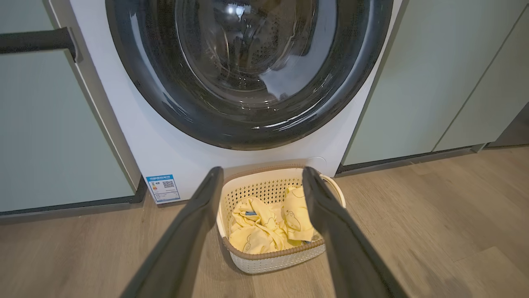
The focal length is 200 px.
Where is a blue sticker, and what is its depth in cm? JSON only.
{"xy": [162, 185], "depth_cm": 56.6}
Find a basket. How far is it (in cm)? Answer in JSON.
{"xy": [263, 183], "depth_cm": 59.6}
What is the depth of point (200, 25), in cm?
38.2
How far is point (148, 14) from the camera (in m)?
0.31
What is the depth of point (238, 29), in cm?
40.2
